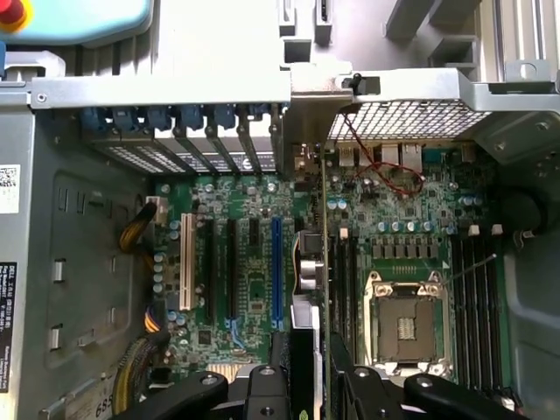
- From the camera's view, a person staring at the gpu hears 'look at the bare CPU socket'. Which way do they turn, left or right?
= right
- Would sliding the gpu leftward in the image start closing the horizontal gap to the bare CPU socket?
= no
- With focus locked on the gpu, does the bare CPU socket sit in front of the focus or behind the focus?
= behind the focus
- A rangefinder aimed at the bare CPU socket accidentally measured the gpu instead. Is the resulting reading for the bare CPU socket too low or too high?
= too low
